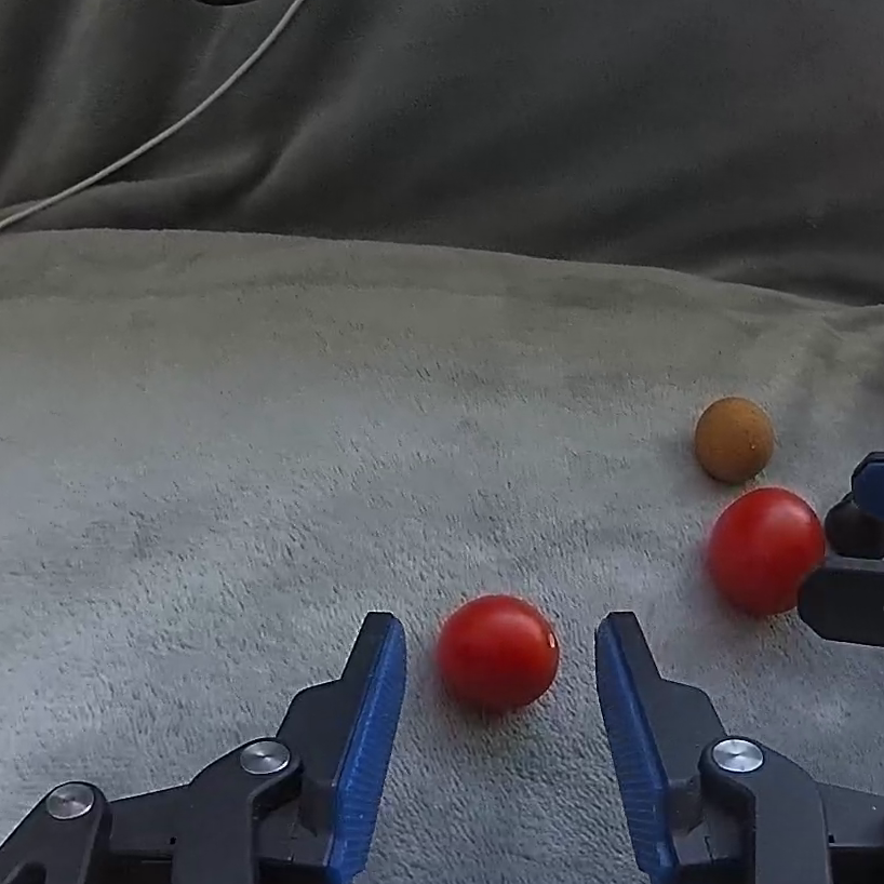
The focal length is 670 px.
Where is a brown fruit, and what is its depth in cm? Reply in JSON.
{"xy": [733, 431], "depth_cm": 18.8}
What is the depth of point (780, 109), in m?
0.26
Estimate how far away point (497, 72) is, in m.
0.23
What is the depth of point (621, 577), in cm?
16.7
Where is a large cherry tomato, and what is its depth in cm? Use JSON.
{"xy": [769, 539], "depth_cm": 15.4}
